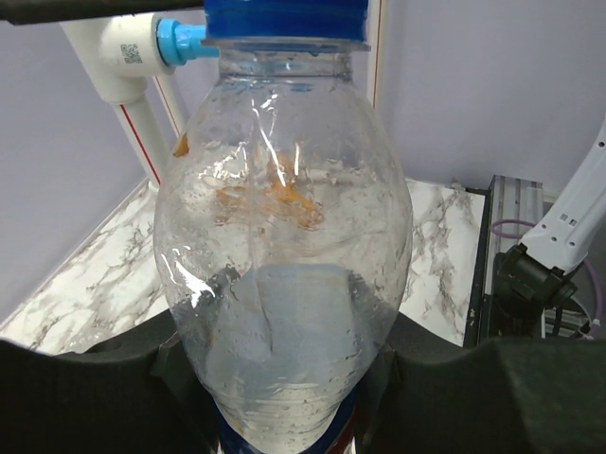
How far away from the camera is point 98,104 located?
2.336ft

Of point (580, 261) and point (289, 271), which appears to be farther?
point (580, 261)

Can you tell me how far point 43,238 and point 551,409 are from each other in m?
0.807

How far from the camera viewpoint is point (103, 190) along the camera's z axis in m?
0.769

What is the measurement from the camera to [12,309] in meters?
0.641

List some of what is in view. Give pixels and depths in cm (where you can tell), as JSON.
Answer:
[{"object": "blue fitting", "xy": [177, 40], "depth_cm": 22.5}, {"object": "clear Pepsi bottle", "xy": [284, 218]}]

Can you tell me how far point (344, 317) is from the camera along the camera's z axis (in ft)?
0.259

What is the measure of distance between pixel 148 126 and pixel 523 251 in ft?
1.481

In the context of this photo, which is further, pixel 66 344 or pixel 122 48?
pixel 66 344

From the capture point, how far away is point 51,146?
643 millimetres

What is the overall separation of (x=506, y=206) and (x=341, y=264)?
2.415 feet

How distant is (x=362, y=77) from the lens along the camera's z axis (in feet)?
2.320

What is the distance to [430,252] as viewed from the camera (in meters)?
0.662

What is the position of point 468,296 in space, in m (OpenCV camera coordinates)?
(0.263, 0.105, 0.599)

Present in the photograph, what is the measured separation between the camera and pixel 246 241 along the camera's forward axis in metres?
0.077

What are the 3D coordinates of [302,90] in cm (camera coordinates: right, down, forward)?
(-0.1, -2.8, 7.3)

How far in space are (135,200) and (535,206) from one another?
2.675ft

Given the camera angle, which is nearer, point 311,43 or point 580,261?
point 311,43
